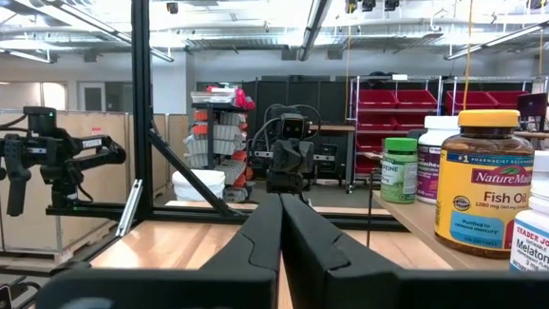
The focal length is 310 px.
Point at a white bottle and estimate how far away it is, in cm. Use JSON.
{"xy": [442, 125], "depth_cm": 44.0}
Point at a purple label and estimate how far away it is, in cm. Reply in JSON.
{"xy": [429, 152], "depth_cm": 44.1}
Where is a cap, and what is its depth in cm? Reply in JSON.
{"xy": [478, 118], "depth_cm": 28.3}
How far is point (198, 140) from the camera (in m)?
2.729
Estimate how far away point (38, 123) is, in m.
0.733
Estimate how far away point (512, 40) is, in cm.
438.6
